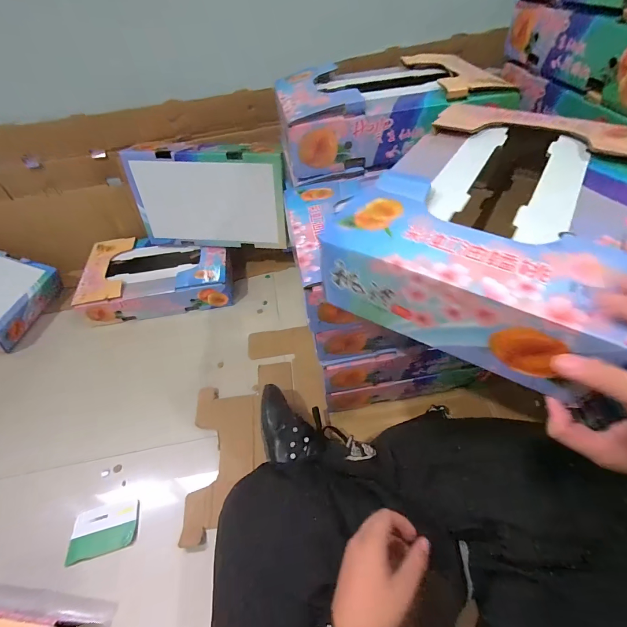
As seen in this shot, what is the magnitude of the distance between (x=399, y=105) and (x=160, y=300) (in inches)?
28.73

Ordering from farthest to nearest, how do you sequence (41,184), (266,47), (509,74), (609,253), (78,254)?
(78,254) > (41,184) > (266,47) > (509,74) > (609,253)

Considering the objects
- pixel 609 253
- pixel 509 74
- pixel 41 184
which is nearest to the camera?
pixel 609 253

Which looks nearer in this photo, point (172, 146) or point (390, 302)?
point (390, 302)

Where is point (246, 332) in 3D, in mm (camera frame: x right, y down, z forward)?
(-178, 52, 893)

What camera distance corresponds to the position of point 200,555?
1.861 feet

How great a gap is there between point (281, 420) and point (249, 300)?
449mm

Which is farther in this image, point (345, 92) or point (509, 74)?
point (509, 74)

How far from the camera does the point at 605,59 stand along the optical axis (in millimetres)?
494

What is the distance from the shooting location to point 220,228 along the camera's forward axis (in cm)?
100.5

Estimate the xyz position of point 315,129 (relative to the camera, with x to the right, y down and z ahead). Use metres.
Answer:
(0.003, -0.304, 0.553)

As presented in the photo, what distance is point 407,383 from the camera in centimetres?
66.9

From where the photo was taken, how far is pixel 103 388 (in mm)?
1087

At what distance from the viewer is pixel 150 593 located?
20.70 inches

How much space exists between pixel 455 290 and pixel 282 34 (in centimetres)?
84.7

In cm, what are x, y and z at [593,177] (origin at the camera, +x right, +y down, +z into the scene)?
(30.6, -14.9, 36.6)

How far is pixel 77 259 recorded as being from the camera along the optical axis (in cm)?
105.8

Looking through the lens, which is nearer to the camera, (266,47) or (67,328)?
(266,47)

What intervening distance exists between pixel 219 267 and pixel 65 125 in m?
0.543

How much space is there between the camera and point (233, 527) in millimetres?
439

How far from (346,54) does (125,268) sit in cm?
79.8

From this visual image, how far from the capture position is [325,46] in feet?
2.633

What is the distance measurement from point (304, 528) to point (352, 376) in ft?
0.834
